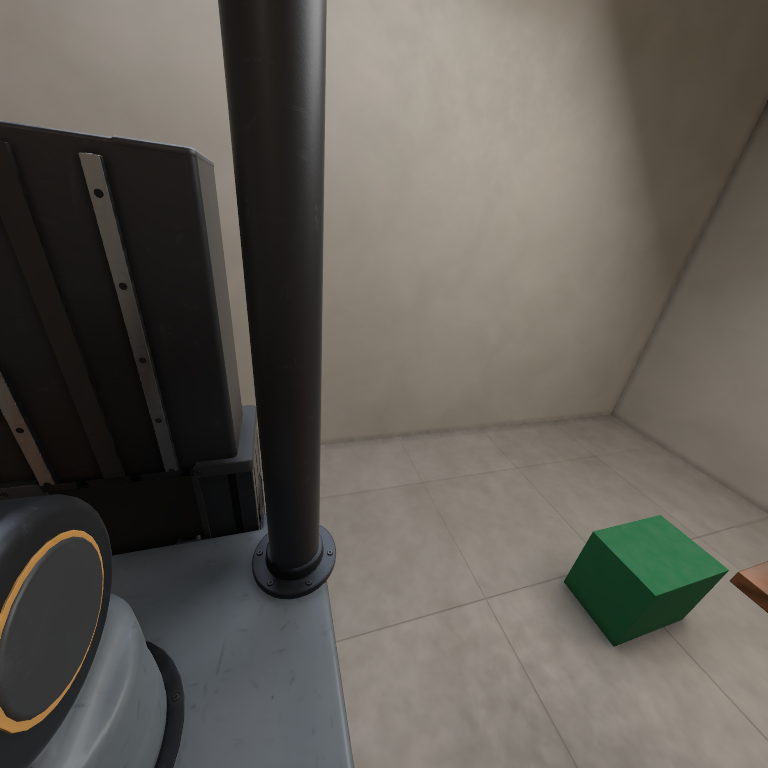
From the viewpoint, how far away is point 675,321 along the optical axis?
2140 millimetres

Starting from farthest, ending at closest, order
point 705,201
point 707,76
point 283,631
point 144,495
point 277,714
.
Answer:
point 705,201 > point 707,76 > point 144,495 > point 283,631 > point 277,714

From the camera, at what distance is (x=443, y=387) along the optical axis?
1.97 meters

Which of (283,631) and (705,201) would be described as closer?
(283,631)

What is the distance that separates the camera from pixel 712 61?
1.52 m

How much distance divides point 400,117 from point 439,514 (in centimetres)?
169.3

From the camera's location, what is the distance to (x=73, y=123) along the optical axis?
3.384 ft

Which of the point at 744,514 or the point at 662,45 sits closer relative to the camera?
the point at 662,45

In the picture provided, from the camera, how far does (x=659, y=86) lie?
150.5 centimetres

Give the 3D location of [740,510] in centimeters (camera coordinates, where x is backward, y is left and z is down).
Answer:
(-177.3, -194.1, 68.9)

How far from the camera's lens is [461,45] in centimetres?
122.3

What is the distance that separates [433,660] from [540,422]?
1.78 m

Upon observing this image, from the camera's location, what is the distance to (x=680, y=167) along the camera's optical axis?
5.693 ft

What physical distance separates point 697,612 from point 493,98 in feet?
7.16

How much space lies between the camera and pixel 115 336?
0.26 meters

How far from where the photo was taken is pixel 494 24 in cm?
122.2

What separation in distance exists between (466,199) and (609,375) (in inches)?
67.87

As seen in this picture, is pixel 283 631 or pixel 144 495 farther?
pixel 144 495

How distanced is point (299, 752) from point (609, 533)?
4.275ft

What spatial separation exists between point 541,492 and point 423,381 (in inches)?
34.19

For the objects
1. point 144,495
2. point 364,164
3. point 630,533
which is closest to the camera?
point 144,495

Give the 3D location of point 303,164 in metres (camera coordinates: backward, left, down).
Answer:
(-0.179, 0.044, -0.121)

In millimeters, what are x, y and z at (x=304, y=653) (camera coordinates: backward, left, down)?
(-287, 70, 237)
